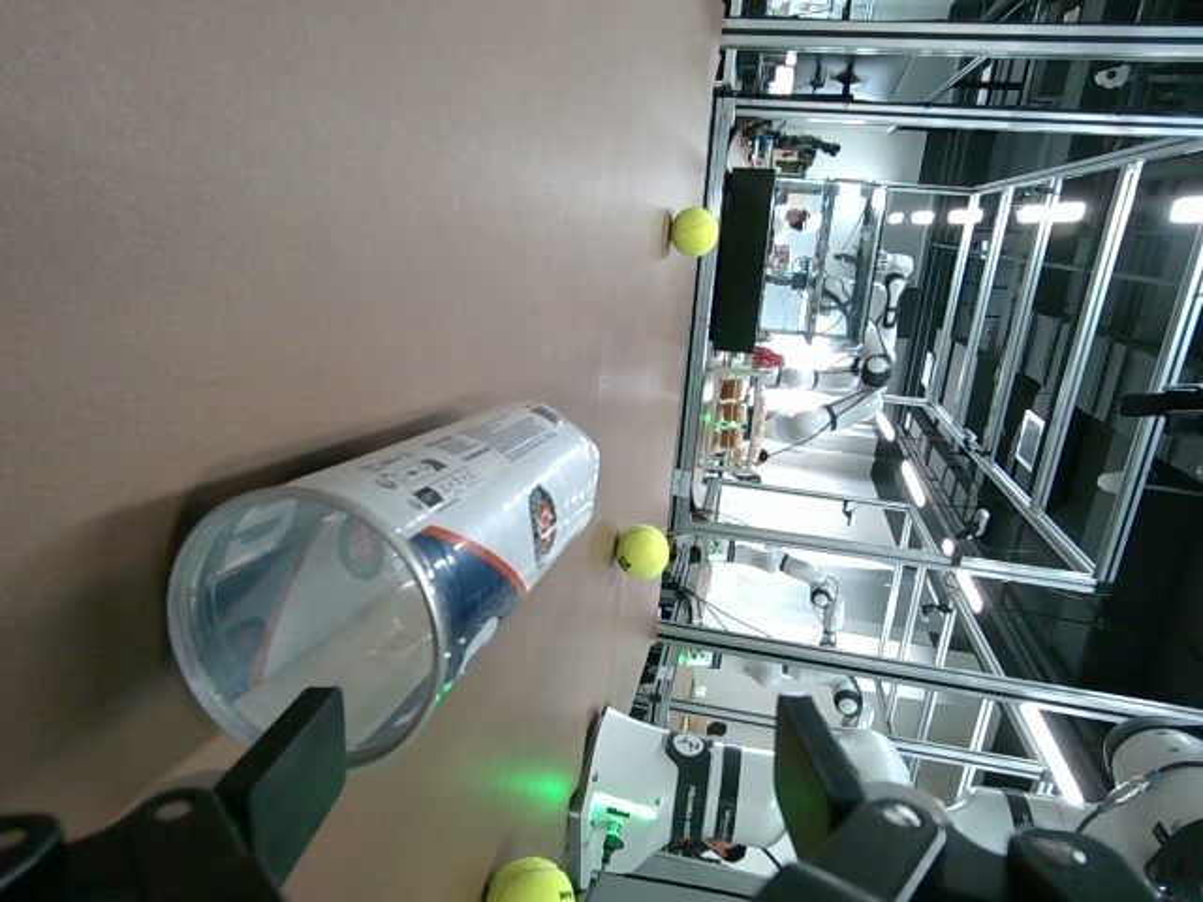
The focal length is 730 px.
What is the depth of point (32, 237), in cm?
14.0
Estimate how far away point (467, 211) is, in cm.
33.9
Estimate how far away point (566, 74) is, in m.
0.464
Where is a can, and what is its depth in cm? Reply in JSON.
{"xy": [361, 577], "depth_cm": 25.5}
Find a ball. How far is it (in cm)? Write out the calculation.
Location: (696, 226)
Edge pixels: (677, 215), (712, 249)
Span in pixels = √((712 - 677)² + (249 - 215)²) = 49 px
Real span ≈ 6.7 cm
Depth = focal length · real span / span in pixels = 730 · 6.7 / 49 = 99.8 cm
